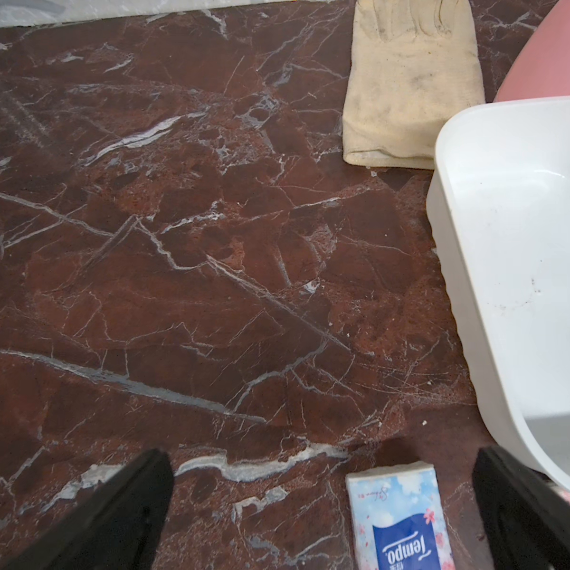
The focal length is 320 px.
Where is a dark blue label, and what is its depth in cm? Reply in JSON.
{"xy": [404, 543], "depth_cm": 17.2}
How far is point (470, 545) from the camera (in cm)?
19.5
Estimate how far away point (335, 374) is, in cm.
23.2
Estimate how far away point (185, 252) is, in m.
0.269
